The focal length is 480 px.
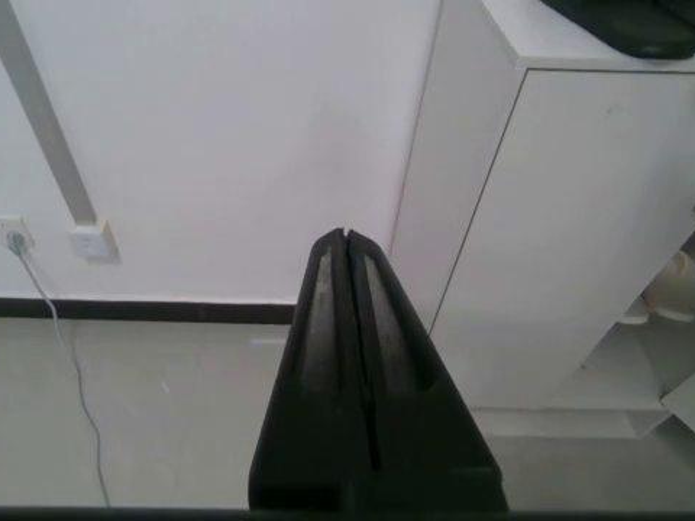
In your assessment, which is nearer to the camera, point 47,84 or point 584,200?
point 584,200

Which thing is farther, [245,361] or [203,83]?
[245,361]

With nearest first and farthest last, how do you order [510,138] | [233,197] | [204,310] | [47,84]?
[510,138] → [47,84] → [233,197] → [204,310]

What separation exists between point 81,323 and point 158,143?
17.51 inches

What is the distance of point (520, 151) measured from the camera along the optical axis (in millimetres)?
378

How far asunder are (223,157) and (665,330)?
2.312 ft

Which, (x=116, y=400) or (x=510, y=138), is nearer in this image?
(x=510, y=138)

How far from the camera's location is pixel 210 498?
703 mm

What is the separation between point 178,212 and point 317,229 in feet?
0.702

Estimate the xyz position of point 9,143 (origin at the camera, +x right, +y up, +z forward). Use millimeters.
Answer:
(-454, 157, 593)

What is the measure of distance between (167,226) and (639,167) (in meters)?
0.607

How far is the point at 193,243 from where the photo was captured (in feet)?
2.452

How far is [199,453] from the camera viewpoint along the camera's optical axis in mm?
745

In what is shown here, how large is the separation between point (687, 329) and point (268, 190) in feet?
2.075

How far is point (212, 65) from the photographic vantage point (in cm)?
54.7

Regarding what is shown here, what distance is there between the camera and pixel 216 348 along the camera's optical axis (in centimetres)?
86.1

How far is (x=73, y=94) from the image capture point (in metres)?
0.554

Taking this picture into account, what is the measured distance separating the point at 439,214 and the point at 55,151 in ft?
1.641

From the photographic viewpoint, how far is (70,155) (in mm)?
611

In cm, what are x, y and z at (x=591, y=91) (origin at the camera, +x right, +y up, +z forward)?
(17.0, 11.9, 34.8)

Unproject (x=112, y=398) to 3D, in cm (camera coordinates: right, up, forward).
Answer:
(-40.8, -24.0, 77.8)

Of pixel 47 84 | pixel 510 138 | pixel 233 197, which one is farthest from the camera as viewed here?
pixel 233 197

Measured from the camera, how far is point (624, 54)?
13.25 inches
